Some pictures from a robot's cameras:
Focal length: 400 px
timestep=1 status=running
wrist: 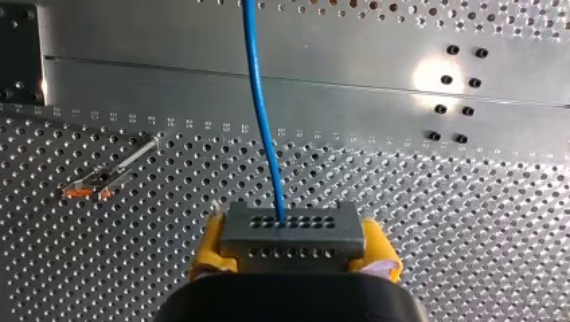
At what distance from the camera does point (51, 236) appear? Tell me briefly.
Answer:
Roughly 47.5 centimeters from the viewpoint.
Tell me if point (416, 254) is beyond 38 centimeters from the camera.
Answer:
yes
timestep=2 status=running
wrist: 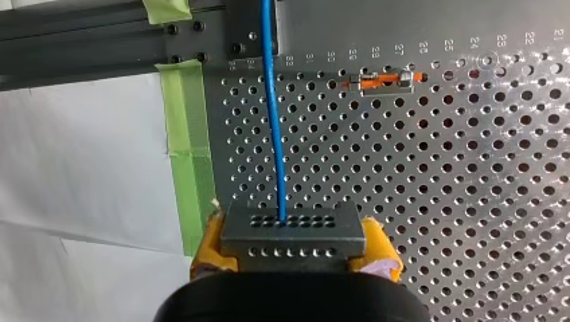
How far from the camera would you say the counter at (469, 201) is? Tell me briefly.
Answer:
Looks like 36.3 centimeters.
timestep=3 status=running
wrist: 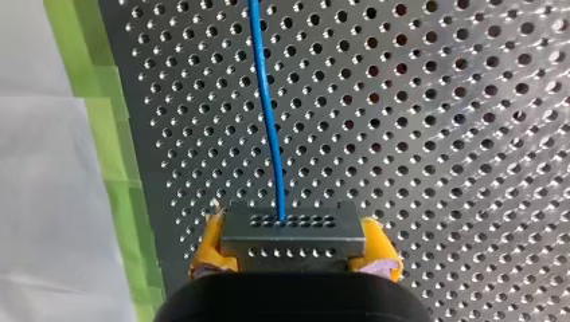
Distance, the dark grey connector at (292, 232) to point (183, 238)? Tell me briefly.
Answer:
It comes to 31.3 centimeters.
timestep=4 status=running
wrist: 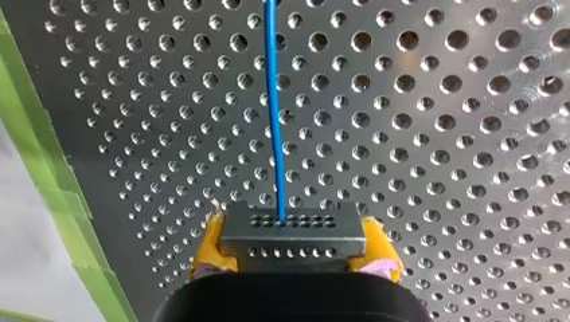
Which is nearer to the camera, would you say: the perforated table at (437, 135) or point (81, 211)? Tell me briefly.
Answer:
It looks like the perforated table at (437, 135) is nearer.
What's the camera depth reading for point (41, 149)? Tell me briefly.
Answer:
That's 28.9 centimeters.
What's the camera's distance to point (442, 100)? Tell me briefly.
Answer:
Depth: 19.2 centimeters.
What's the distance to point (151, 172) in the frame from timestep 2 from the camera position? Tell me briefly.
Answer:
Depth: 46.3 centimeters.
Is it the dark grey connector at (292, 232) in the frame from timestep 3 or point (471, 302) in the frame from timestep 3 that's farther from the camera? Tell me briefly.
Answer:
The farther one is point (471, 302) in the frame from timestep 3.
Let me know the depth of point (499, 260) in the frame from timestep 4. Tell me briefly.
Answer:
Maybe 23.9 centimeters.
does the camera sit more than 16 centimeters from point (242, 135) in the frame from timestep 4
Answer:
yes
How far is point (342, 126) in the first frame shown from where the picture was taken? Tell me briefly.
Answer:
Approximately 44.0 centimeters.
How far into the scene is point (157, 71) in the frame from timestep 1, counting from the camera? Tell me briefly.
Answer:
It's about 42.0 centimeters away.
